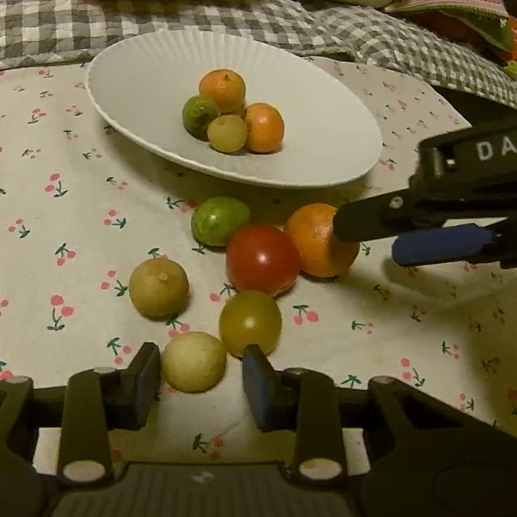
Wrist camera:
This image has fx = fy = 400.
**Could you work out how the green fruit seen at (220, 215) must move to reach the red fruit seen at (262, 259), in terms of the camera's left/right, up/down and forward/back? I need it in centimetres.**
right 1.9 centimetres / down 2.2 centimetres / back 1.7 centimetres

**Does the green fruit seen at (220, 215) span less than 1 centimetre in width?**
no

